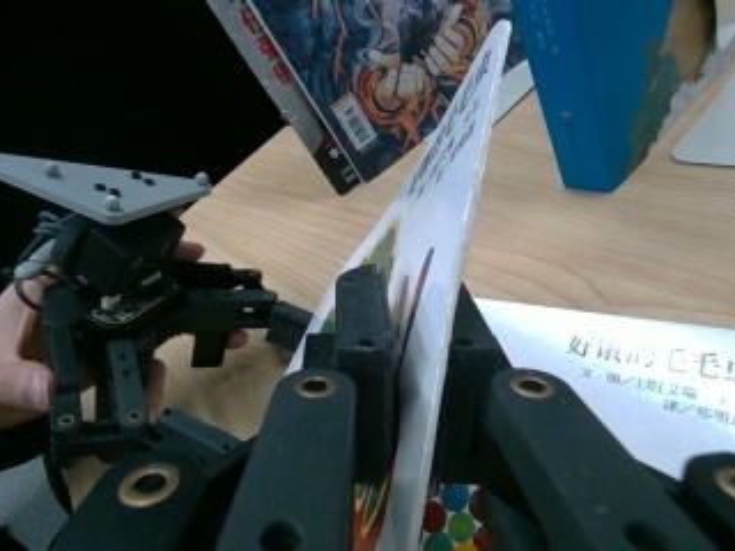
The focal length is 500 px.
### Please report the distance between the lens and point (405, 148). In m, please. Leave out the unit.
0.39

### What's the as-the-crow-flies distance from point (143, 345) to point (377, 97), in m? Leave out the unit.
0.25

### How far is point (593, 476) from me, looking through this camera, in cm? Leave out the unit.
5

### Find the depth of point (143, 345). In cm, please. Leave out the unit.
22

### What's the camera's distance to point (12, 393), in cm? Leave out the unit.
22

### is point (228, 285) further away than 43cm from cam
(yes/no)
No

